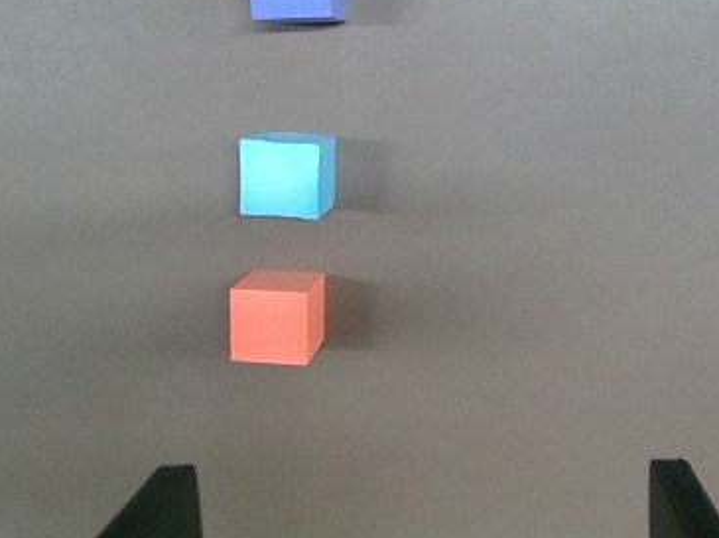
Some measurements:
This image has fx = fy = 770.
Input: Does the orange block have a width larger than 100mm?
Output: no
